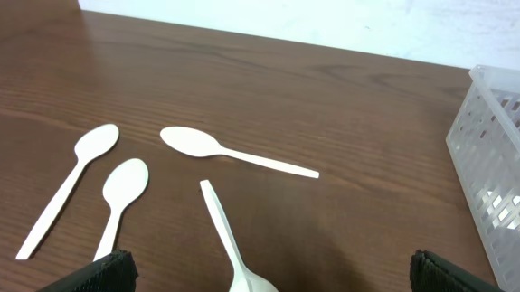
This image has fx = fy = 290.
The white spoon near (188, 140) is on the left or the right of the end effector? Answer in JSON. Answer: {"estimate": "left"}
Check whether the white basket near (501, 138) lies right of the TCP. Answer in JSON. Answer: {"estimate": true}
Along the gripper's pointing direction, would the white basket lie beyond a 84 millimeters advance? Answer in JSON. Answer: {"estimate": true}
